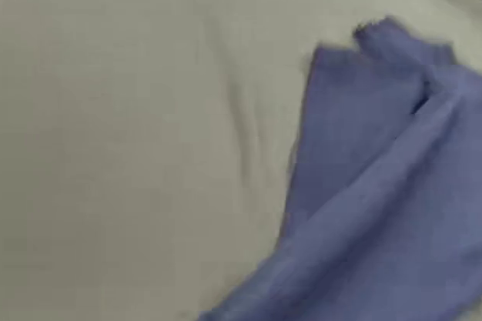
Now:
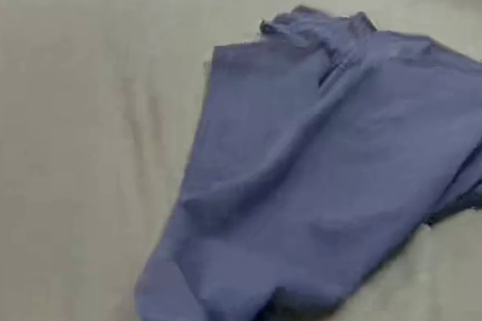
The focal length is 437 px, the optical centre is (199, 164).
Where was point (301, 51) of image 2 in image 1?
[397, 71]
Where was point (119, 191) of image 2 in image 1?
[216, 180]
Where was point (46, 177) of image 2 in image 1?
[139, 145]
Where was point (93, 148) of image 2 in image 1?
[189, 124]
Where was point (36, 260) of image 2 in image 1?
[127, 240]
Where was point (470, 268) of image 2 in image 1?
out of view
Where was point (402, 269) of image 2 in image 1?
out of view
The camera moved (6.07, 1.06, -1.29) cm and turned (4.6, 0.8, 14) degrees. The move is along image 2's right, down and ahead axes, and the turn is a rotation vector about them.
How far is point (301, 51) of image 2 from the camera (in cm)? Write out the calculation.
In image 1: (397, 71)
Lens distortion: too large to triangulate
Depth ≈ 44.7 cm
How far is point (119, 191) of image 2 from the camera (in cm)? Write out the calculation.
In image 1: (216, 180)
Lens distortion: small
Corrected for the turn = (216, 180) rotated by (-4.6, -0.8, -14) degrees = (218, 211)
Parallax in x = 218 - 119 = 99 px
Pixels from centre = 218 - 199 = 19 px
Depth = (focal length × move right - pixels from centre × move ahead) / parallax = (437 × 6.07 - 19 × (-1.29)) / 99 = (2652.59 - (-24.51)) / 99 = 2677.1 / 99 = 27.0 cm
